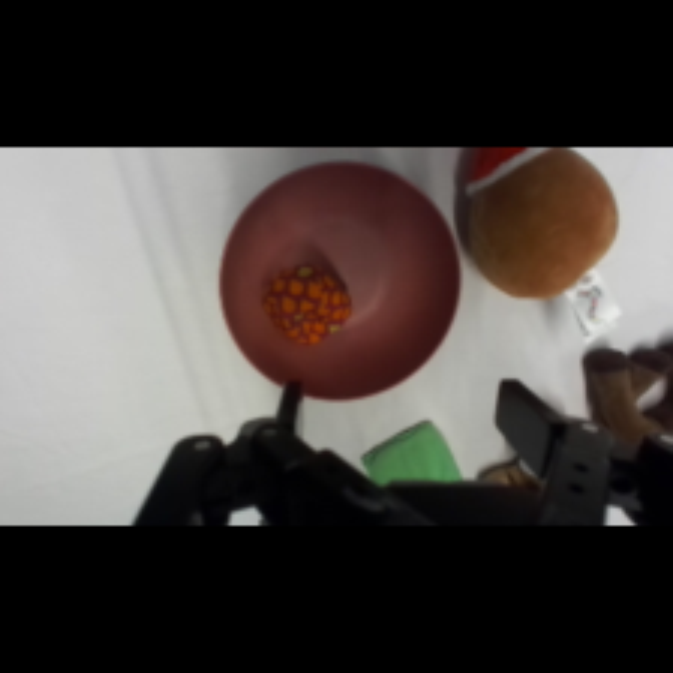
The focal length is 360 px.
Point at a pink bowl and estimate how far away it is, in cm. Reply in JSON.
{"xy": [395, 250], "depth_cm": 30.6}
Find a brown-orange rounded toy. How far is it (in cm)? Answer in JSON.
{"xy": [310, 304], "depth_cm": 29.8}
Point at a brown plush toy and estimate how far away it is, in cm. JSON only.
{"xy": [542, 220], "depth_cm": 23.6}
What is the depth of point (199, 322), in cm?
33.1
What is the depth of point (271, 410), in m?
0.361
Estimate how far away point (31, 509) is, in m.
0.394
